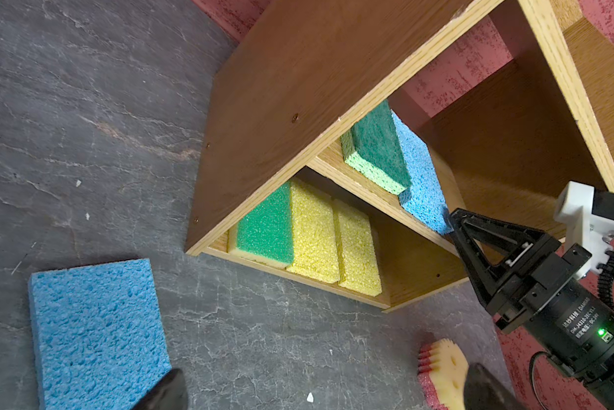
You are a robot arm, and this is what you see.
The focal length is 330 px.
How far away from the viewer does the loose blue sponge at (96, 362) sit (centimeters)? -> 22.6
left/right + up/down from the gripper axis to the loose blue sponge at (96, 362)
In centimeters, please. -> 15.2 left; 10.8 down
